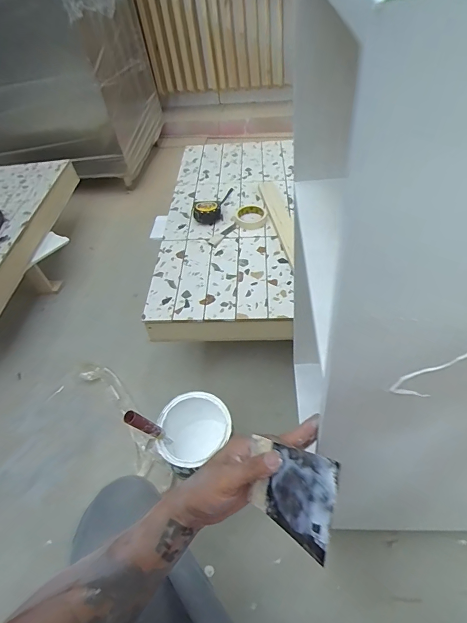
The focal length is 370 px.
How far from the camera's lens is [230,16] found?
6.529ft

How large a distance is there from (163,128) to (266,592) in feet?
7.506

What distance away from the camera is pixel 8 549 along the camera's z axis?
3.382 ft

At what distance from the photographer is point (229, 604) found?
758 millimetres

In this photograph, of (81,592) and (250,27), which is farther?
(250,27)

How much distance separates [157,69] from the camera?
2062 mm

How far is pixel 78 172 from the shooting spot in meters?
1.789

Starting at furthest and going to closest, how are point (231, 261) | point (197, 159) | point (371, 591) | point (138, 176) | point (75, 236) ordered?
1. point (138, 176)
2. point (75, 236)
3. point (197, 159)
4. point (231, 261)
5. point (371, 591)

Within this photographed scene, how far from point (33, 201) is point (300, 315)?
1.385 meters

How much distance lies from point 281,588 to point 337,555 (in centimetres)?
13.3

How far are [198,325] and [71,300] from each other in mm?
749

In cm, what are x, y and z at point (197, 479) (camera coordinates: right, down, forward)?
(-4.0, 18.6, 41.1)

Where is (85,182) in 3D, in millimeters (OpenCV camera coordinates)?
(-741, -648, 1857)

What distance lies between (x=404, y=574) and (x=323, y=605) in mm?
172

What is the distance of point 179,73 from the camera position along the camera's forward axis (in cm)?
215.5

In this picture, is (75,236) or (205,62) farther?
(205,62)

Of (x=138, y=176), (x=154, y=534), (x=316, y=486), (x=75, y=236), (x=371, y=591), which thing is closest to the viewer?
(x=316, y=486)

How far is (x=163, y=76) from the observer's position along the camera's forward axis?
2.134 metres

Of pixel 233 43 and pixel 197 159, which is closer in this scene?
pixel 197 159

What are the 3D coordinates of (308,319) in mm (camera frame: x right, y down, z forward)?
(153, 16, 752)

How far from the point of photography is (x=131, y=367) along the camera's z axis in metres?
1.175

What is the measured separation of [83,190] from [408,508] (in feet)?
6.065

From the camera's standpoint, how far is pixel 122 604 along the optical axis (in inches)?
14.78
